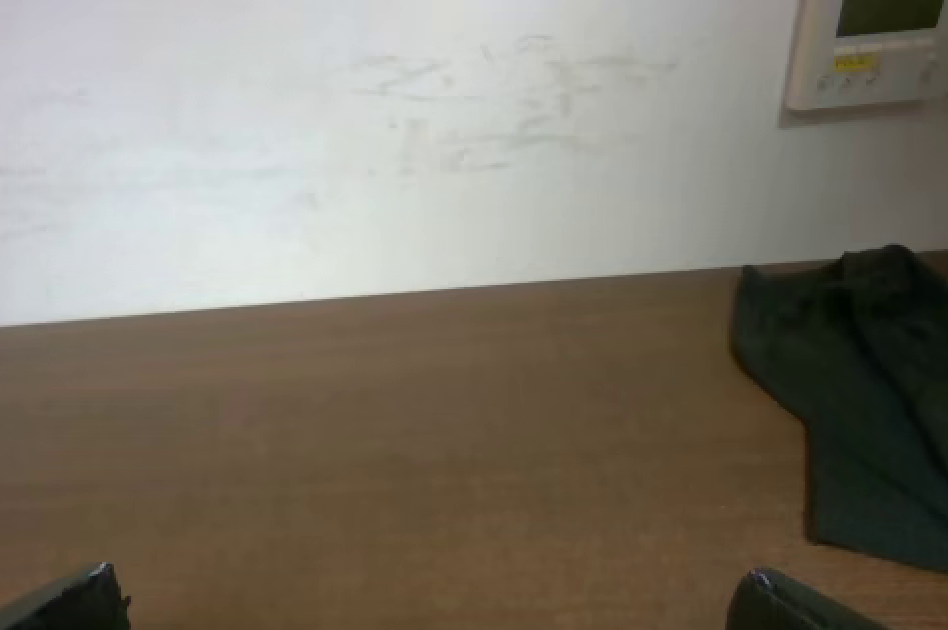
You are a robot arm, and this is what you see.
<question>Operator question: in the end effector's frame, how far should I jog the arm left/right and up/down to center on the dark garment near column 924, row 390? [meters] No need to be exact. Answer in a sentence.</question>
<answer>The gripper should go 0.31 m right and 0.11 m down.</answer>
